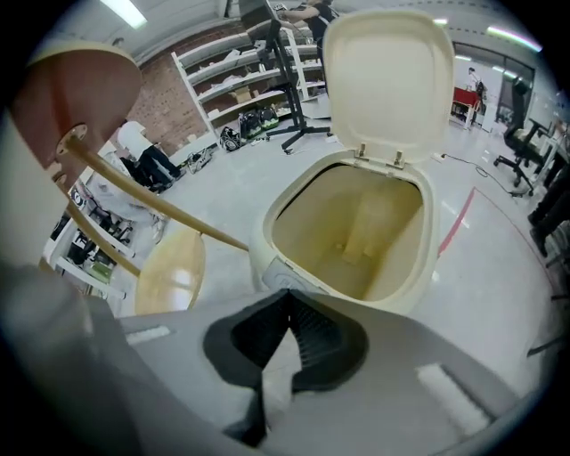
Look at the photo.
Prompt: Which of point (211, 112) or point (328, 149) is the shorter distance from the camera?
Response: point (328, 149)

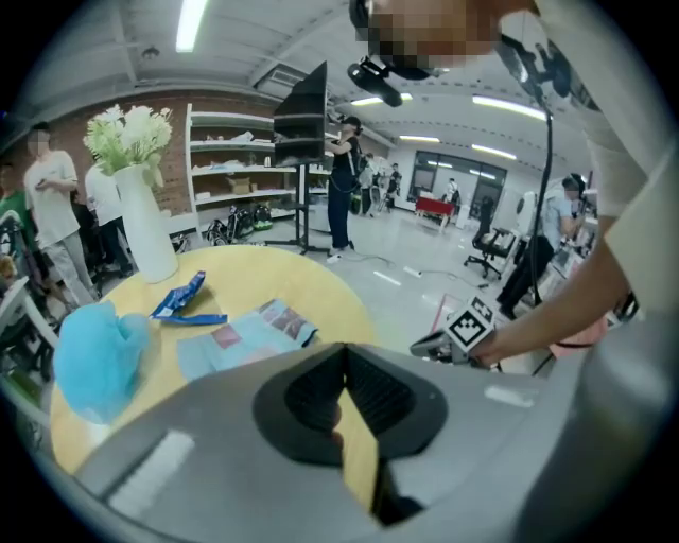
Prompt: Which of point (277, 156) or point (368, 226) is the shorter distance from the camera?
Response: point (277, 156)

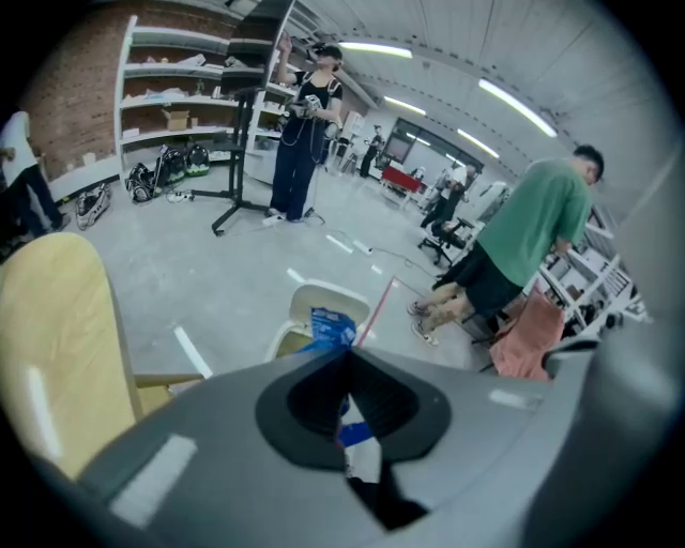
Prompt: Which of point (310, 219) or point (473, 153) is the shorter distance from the camera?
Response: point (310, 219)

